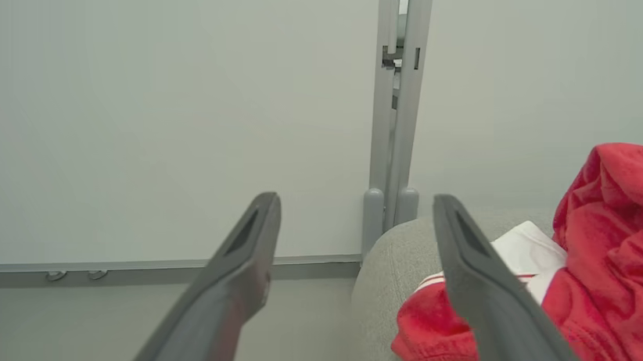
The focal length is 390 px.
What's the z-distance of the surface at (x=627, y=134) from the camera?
67.2 cm.
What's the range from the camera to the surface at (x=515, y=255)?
28.3 cm.
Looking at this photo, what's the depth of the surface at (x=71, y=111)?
63.0 cm.
